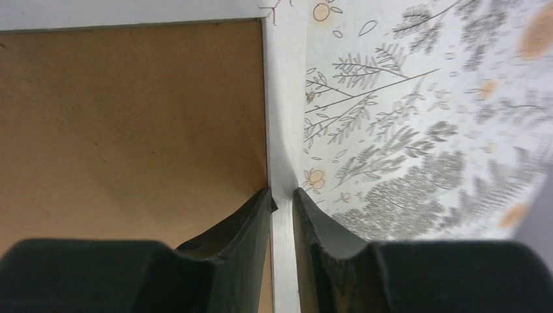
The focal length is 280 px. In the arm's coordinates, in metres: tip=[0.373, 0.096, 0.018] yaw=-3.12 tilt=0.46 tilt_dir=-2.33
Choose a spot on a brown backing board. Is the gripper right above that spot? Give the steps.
Brown backing board: at (133, 159)
Spot straight below the gripper: (276, 191)
Offset right in the picture ≈ -0.061 m
Offset up in the picture ≈ 0.035 m
Picture right, in the arm's axes = (cos(yaw), sin(yaw)) = (cos(-3.12), sin(-3.12)) = (-1.000, -0.022)
Picture up, in the arm's axes = (-sin(yaw), cos(yaw)) = (0.022, -1.000)
Move = offset right * picture right + offset up * picture up = -0.061 * (-1.000, -0.022) + 0.035 * (0.022, -1.000) = (0.062, -0.034) m
New position = tip + move = (0.373, 0.096) + (0.062, -0.034) = (0.435, 0.062) m
Distance to move = sqrt(0.062^2 + (-0.034)^2) = 0.071 m
Lined up (within 0.02 m)? 0.071 >= 0.02, so no
